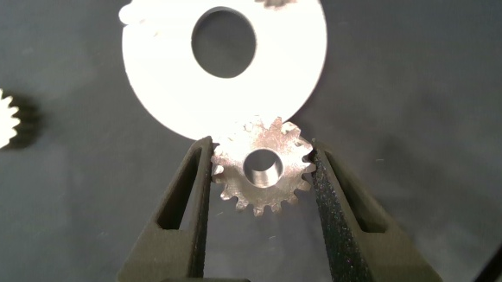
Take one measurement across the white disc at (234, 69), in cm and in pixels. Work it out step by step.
Real size ≈ 13.6 cm
Edge pixels: (126, 69), (321, 69)
Size in pixels = 321 - 126 = 195 px
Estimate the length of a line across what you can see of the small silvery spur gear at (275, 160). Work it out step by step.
Real size ≈ 3.8 cm
Edge pixels: (225, 187), (309, 143)
Size in pixels = √((309 - 225)² + (187 - 143)²) = 95 px
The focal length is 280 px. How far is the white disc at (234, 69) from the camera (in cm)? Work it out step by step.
Depth = focal length × real size / size in pixels = 280 × 13.6 / 195 = 19.5 cm
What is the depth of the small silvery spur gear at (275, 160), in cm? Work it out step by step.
Depth = focal length × real size / size in pixels = 280 × 3.8 / 95 = 11.2 cm
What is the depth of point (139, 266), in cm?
6.7
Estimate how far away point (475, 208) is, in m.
0.204
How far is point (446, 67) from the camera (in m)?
0.198
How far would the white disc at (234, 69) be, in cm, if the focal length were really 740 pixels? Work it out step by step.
Depth = focal length × real size / size in pixels = 740 × 13.6 / 195 = 51.6 cm
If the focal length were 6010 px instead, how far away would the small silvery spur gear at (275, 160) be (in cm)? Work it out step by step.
Depth = focal length × real size / size in pixels = 6010 × 3.8 / 95 = 240.4 cm
